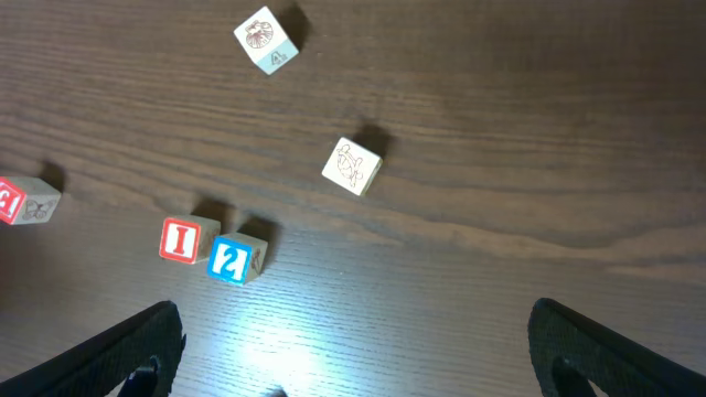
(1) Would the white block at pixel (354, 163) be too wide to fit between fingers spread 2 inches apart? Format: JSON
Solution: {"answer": false}
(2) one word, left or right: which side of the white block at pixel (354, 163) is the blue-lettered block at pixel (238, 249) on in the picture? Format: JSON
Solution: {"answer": "left"}
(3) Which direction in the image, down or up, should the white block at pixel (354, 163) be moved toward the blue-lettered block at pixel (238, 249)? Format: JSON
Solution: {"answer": "down"}
